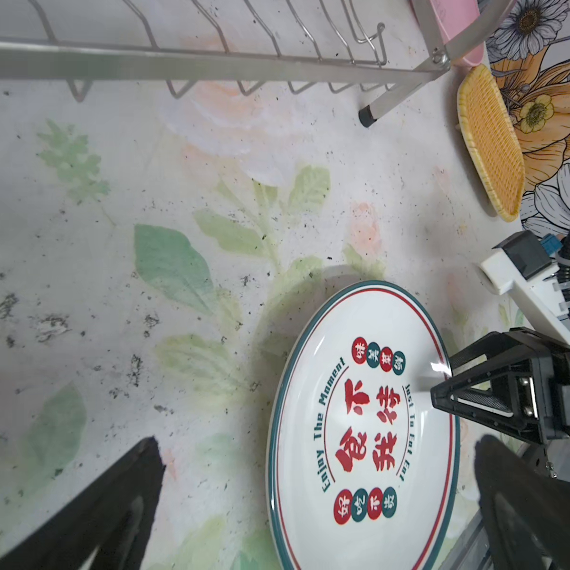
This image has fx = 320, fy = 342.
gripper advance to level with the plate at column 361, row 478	7.9 cm
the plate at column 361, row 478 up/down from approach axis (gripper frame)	13.2 cm down
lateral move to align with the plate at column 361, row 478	3.1 cm to the right
